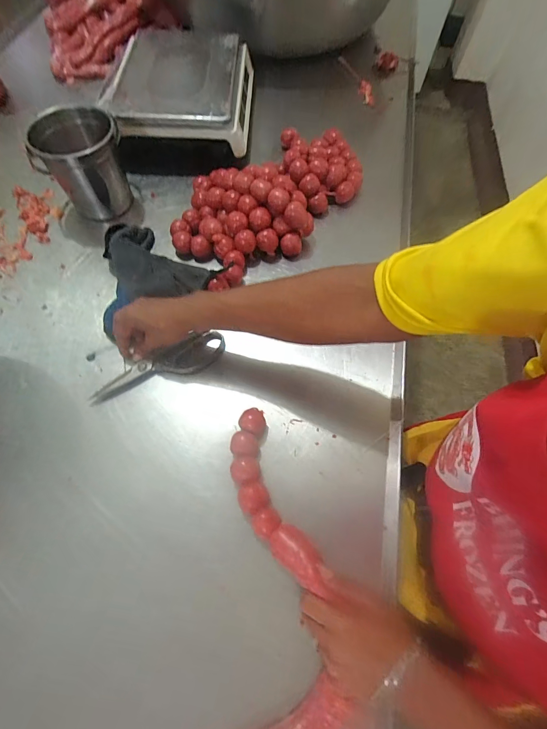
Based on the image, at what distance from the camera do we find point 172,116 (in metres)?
0.607

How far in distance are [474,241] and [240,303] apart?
0.245 metres

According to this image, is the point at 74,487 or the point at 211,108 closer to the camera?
the point at 74,487

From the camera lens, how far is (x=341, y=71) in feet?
2.765

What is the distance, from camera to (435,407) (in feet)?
4.327

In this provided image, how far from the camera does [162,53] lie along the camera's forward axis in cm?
72.5

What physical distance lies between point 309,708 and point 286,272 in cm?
57.2

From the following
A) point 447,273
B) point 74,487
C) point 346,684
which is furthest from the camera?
point 74,487

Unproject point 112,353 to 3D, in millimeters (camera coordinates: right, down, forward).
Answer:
(-244, -17, 517)

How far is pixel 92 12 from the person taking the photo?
85.5 centimetres

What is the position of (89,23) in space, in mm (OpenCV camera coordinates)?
(-449, -834, 834)

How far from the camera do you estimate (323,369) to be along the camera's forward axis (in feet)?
1.722

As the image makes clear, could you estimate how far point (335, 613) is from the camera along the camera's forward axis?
0.342 meters

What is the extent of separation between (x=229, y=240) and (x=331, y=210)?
8.70 inches

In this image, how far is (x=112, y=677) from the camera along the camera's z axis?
14.21 inches

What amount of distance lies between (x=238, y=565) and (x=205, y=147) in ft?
2.329

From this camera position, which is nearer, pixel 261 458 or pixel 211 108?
pixel 261 458

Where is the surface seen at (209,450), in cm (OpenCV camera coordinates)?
(-8.7, 11.8, 46.6)

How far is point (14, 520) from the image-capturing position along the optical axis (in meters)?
0.428

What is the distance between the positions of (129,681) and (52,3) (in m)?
1.454

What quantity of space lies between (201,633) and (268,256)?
54.1cm

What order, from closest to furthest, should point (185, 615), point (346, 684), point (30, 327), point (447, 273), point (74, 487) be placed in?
point (447, 273) → point (346, 684) → point (185, 615) → point (74, 487) → point (30, 327)
